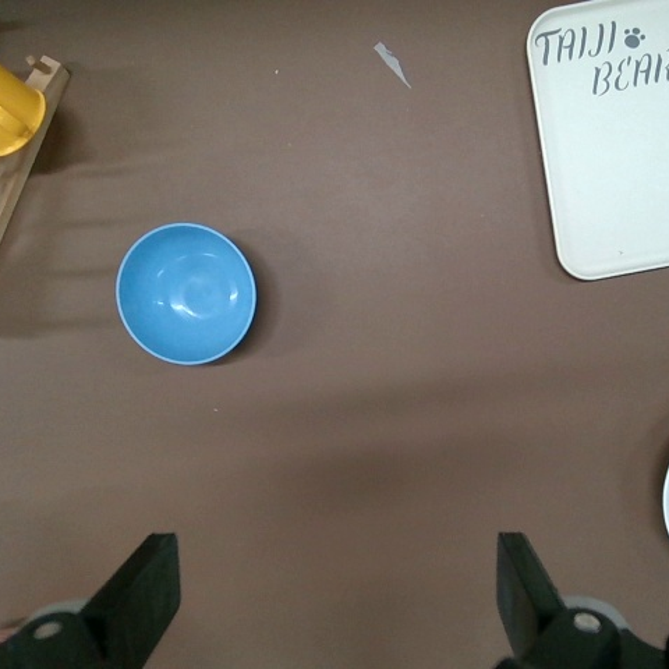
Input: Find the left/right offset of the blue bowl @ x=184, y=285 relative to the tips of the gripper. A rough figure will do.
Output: Left by 183 mm
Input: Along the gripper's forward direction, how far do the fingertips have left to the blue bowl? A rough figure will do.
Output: 395 mm
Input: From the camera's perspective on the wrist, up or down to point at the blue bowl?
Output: Up
